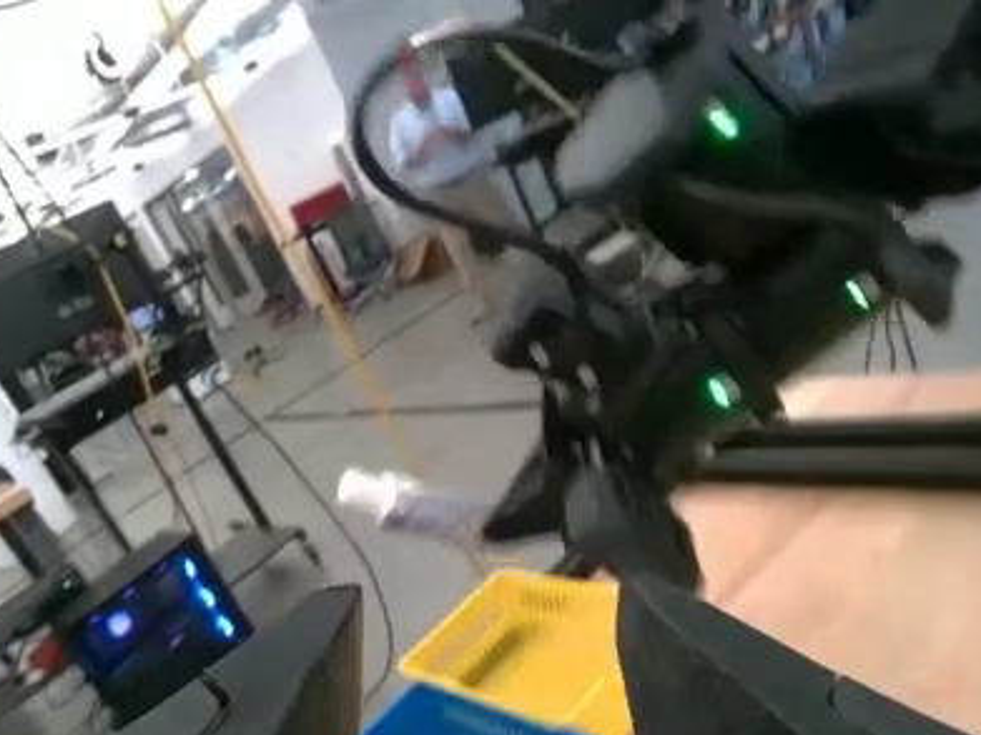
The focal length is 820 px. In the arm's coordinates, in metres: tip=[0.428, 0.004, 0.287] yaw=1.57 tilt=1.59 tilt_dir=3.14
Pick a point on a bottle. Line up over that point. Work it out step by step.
Bottle: at (412, 510)
Where the gripper would land: below the picture
Gap right in the picture: about -0.045 m
Gap up in the picture: about 0.254 m
Picture right, in the arm's axes = (cos(yaw), sin(yaw)) = (cos(1.57), sin(1.57)) = (0.001, 1.000)
Picture up, in the arm's axes = (-sin(yaw), cos(yaw)) = (-1.000, 0.001)
Move = gap right * picture right + gap up * picture up = -0.045 * (0.001, 1.000) + 0.254 * (-1.000, 0.001) = (-0.254, -0.045) m
New position = tip + move = (0.428, 0.004) + (-0.254, -0.045) = (0.174, -0.041) m
Length of the move = sqrt((-0.254)^2 + (-0.045)^2) = 0.258 m
Lined up already (within 0.02 m)? 0.258 >= 0.02, so no
